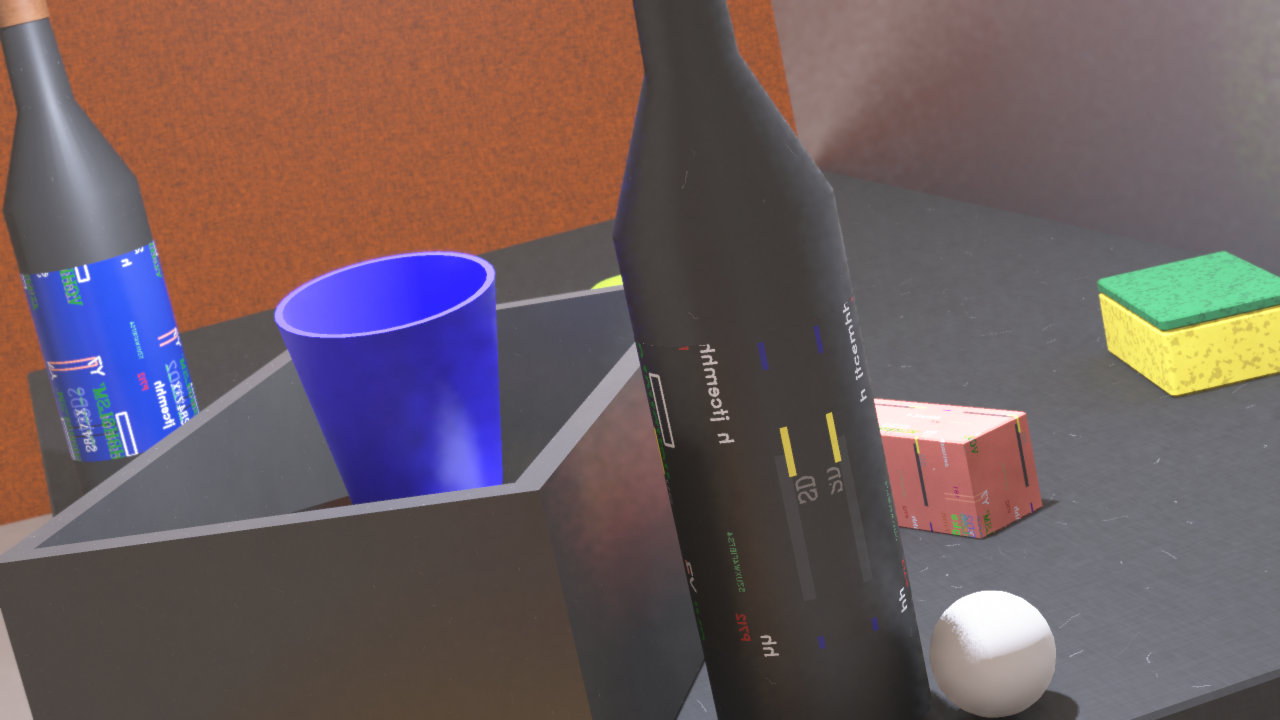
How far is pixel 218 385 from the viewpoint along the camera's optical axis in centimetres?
158.0

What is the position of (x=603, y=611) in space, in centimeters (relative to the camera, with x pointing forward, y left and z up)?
(74.8, 1.2, -8.5)

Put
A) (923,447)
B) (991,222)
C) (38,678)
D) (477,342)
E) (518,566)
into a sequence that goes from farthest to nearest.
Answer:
(991,222) → (923,447) → (477,342) → (38,678) → (518,566)

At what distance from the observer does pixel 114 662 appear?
29.72 inches

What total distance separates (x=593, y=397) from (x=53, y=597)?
0.201 meters

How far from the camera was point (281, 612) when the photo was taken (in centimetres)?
73.5

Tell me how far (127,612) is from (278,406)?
0.229 metres

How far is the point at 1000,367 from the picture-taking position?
118.8cm

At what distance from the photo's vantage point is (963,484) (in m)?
0.930

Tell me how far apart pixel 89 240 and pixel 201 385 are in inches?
15.22

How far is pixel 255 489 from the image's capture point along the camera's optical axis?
93.4cm

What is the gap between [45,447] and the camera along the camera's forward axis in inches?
59.12

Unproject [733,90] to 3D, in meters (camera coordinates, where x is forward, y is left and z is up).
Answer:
(0.721, -0.030, 0.088)

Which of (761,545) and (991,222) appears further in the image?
(991,222)

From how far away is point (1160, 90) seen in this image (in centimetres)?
133.6

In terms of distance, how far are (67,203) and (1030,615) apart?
665 millimetres

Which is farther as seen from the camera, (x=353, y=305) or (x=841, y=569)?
(x=353, y=305)
